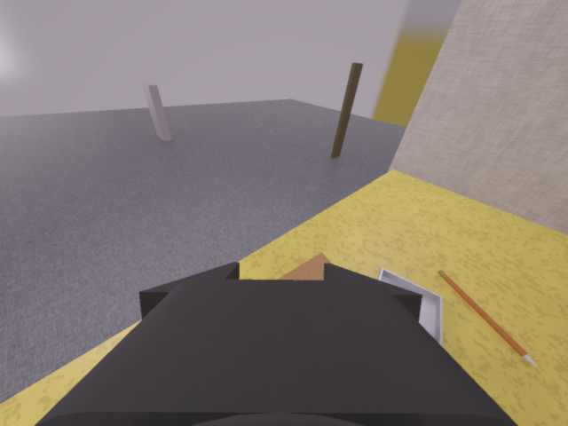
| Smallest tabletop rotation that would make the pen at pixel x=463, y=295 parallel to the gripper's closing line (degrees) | 75° |
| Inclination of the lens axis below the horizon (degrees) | 38° |
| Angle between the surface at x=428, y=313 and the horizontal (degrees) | 0° |
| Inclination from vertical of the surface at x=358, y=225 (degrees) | 90° |
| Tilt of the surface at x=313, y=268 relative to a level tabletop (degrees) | 19° |
